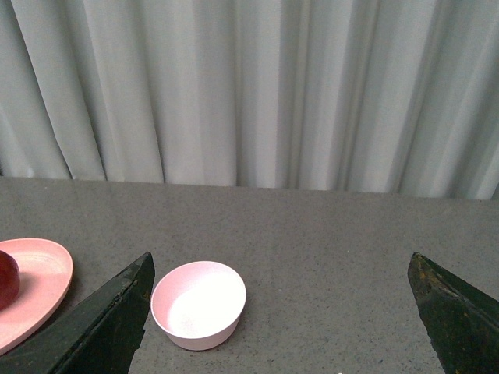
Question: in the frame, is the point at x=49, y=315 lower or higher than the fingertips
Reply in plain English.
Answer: In the frame, the point at x=49, y=315 appears lower than the fingertips.

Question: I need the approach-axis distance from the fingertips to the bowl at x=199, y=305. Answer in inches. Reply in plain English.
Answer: Estimated 8.8 inches.

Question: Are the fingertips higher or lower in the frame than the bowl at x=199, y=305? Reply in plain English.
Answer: In the frame, the fingertips appear higher than the bowl at x=199, y=305.

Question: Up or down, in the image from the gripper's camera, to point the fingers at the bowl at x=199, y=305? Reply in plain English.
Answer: The gripper should go down.

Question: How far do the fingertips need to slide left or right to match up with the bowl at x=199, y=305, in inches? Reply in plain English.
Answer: For the bowl at x=199, y=305: 3.2 inches to the left.

